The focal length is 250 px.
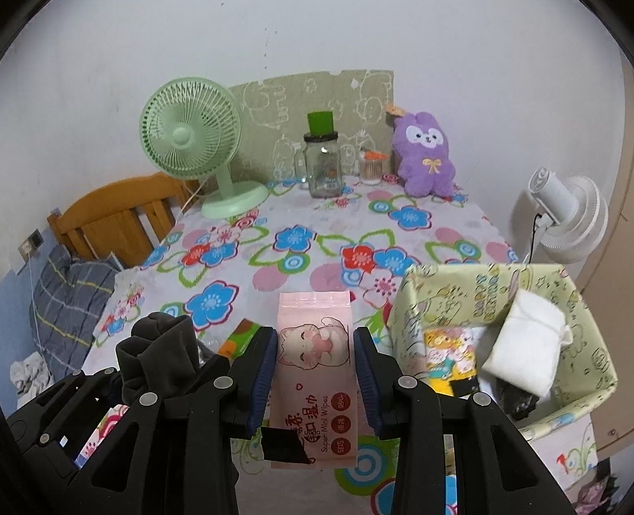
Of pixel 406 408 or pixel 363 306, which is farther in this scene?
pixel 363 306

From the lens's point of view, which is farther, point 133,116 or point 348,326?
point 133,116

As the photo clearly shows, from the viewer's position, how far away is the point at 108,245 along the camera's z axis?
2.568 ft

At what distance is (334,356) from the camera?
11.2 cm

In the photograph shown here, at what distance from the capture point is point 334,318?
126mm

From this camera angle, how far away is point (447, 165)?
483 millimetres

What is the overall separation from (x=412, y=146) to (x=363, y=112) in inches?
6.23

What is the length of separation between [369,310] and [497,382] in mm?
174

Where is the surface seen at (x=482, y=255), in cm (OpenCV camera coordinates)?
(26.9, -0.7, 34.8)

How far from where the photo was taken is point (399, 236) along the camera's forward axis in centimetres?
40.8

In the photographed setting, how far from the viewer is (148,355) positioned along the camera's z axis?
8.3 centimetres

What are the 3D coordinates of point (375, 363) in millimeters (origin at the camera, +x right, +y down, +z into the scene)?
(22, 40, 88)

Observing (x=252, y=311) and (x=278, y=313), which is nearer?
(x=278, y=313)

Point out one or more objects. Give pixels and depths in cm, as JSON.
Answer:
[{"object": "pink wipes pack", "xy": [315, 334], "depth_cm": 12.1}, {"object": "white folded cloth", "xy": [526, 342], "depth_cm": 15.3}, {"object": "box", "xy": [403, 301], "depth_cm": 19.2}, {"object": "little yellow pack", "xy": [448, 351], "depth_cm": 20.1}, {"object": "tabletop", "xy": [276, 277], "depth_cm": 36.1}]

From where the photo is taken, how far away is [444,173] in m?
0.481

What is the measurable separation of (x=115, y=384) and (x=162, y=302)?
0.962ft

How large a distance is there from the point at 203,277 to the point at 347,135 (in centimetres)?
47.6

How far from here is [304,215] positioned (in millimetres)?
497
